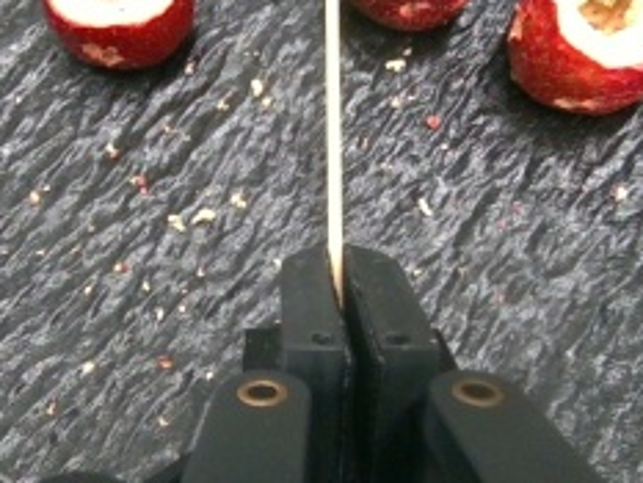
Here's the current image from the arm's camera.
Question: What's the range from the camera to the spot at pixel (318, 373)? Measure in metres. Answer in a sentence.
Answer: Along the camera's viewing axis, the spot at pixel (318, 373) is 0.077 m out.

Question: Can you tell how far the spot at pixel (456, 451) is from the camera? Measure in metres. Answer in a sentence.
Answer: The spot at pixel (456, 451) sits 0.063 m from the camera.

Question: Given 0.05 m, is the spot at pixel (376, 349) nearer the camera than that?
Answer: No

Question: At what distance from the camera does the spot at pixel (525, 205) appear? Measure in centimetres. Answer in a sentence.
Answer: From the lens, the spot at pixel (525, 205) is about 12.5 cm away.

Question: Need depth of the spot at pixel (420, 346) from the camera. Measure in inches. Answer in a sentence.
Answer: The spot at pixel (420, 346) appears at a camera distance of 3.0 in.

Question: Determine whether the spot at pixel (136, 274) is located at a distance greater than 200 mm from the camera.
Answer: No

